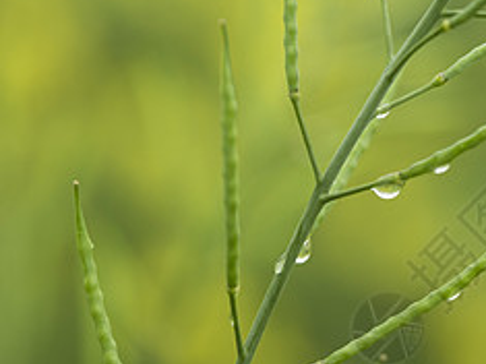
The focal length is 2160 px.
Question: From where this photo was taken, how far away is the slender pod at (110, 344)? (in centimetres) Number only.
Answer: 45.1

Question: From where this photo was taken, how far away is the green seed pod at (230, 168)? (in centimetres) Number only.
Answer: 42.4

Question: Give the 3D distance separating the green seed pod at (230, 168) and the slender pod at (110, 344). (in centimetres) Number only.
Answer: 5.3

